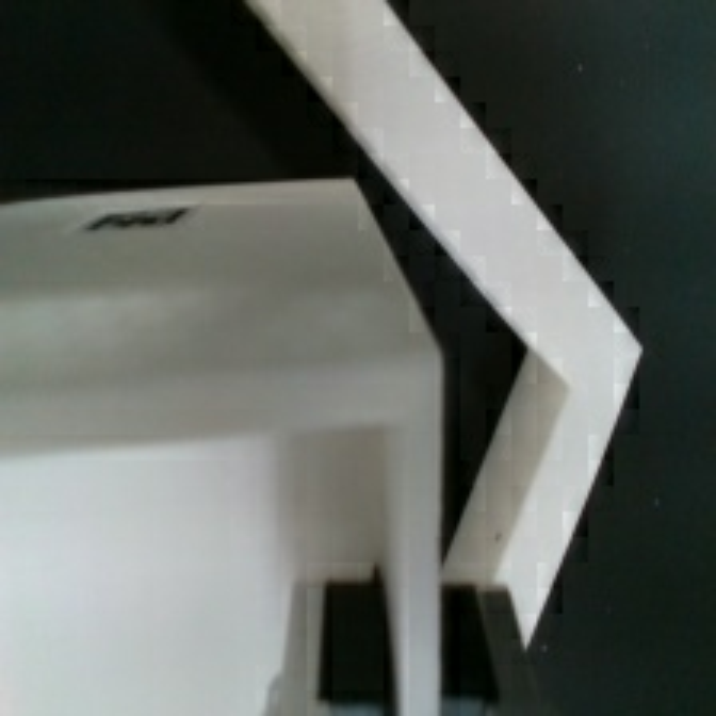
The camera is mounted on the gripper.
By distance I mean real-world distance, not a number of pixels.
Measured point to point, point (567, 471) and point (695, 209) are 3.4 inches apart.
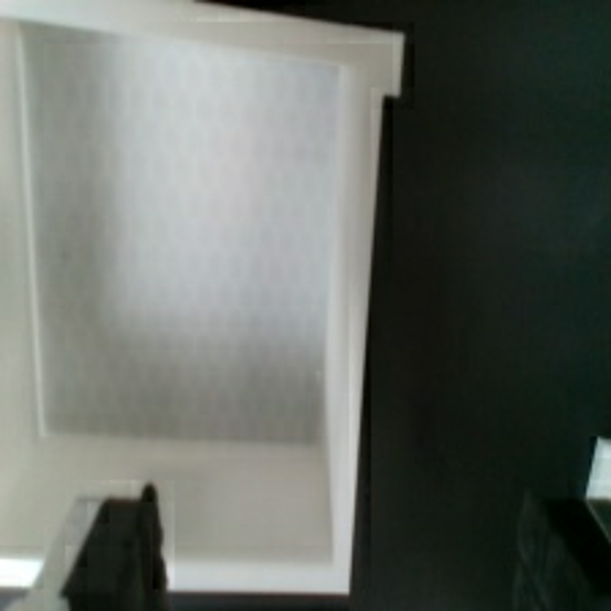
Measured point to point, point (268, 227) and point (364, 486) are 2.6 inches apart.
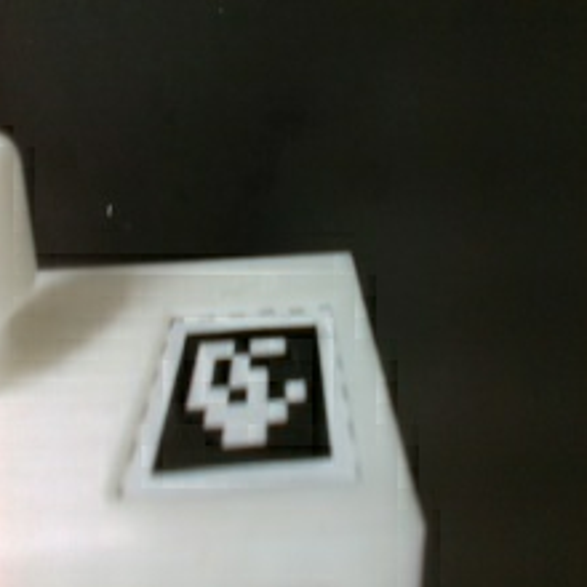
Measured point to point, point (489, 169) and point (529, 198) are 0.6 inches apart.
